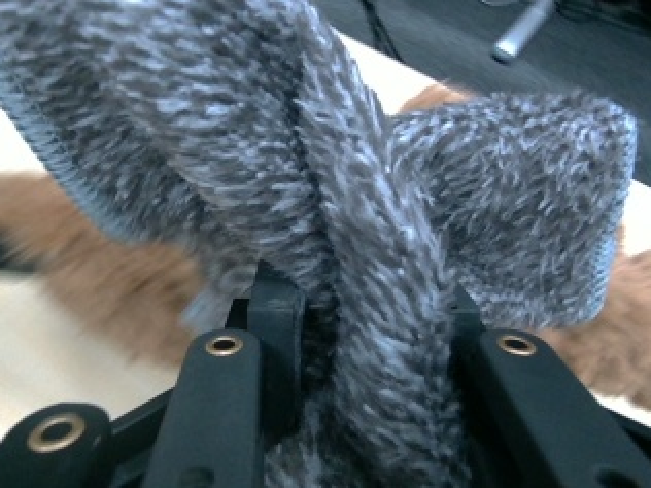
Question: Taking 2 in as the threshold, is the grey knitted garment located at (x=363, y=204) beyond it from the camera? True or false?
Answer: True.

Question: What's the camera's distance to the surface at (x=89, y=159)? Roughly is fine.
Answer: Roughly 8 cm.

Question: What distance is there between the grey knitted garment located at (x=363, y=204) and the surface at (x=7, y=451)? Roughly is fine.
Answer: Roughly 6 cm.

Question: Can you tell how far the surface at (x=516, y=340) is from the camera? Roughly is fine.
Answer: Roughly 7 cm.

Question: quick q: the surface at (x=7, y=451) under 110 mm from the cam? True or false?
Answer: True.

